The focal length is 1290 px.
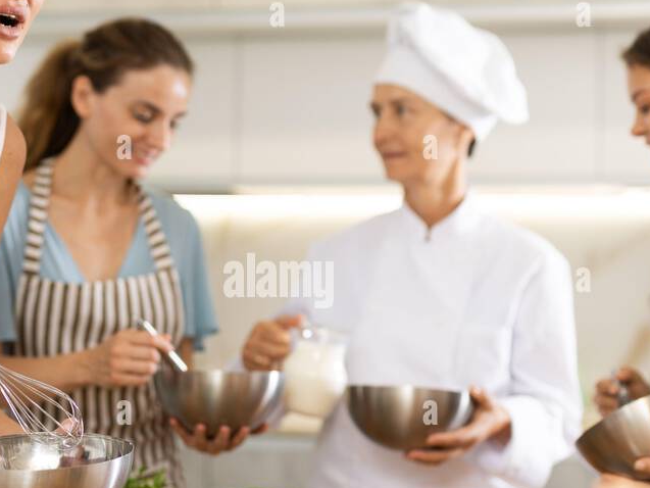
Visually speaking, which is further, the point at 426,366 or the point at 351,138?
the point at 351,138

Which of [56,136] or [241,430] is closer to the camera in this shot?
[241,430]

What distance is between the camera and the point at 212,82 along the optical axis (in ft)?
11.9

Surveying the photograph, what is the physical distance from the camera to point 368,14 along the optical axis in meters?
3.45

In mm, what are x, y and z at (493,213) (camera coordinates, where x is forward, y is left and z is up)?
(3675, -473, 83)

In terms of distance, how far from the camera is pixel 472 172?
3513 mm

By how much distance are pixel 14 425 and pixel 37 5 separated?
575 mm

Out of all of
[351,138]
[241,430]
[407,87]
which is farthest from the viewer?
[351,138]

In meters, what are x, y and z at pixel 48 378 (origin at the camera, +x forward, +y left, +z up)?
(2.30, 0.50, -0.24)

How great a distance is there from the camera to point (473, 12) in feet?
11.1

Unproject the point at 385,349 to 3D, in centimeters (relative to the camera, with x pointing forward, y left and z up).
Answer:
(250, -12, -20)

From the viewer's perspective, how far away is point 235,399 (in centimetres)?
210

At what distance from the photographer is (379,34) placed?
3.55 m

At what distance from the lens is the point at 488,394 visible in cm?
225

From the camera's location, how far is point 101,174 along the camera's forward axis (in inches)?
102

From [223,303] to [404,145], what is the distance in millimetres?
1360

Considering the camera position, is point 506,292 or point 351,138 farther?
point 351,138

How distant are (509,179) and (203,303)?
3.75 feet

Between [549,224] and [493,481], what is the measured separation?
1.44m

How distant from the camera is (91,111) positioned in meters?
2.53

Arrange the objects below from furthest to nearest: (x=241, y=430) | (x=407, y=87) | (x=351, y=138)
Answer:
1. (x=351, y=138)
2. (x=407, y=87)
3. (x=241, y=430)

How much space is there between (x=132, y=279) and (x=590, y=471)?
4.46 ft

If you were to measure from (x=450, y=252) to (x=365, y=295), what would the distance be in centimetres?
19
